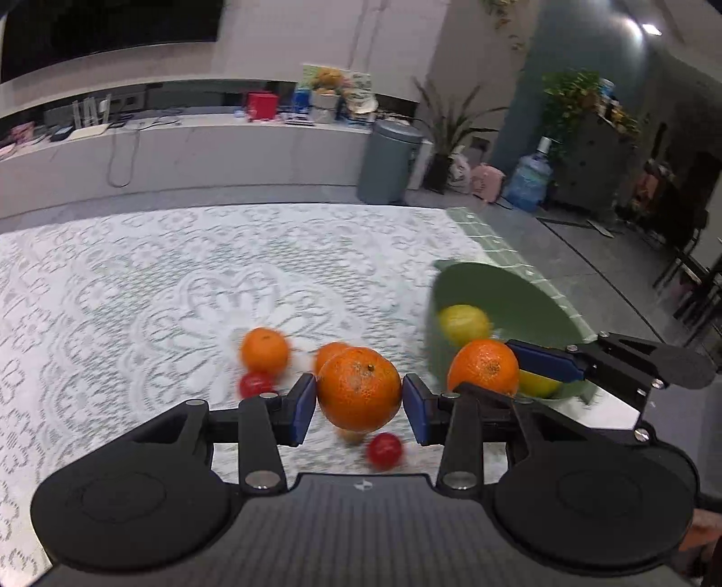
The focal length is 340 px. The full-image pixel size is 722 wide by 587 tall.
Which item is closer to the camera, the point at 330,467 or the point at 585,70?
the point at 330,467

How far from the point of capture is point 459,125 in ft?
5.688

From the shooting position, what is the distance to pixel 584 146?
6.980ft

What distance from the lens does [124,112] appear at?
1.132 meters

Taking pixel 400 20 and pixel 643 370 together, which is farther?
pixel 400 20

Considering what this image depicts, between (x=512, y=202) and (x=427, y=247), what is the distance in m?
2.092

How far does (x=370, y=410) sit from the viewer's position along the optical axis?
0.465ft

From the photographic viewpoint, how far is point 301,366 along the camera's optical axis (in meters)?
0.320

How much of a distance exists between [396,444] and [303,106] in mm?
1737

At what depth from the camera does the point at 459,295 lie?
1.266 ft

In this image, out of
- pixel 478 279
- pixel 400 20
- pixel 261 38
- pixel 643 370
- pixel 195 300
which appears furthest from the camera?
pixel 400 20

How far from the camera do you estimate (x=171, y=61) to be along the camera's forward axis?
1.089 metres

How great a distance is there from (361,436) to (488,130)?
1771mm

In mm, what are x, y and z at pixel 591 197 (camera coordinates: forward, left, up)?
(2601, -2215, 1012)

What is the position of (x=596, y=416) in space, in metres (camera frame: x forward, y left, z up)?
(0.345, -0.306, -0.150)

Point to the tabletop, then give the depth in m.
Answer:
[136, 280], 0.346 m

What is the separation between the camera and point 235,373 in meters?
0.293

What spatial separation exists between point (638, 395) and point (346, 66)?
6.220ft
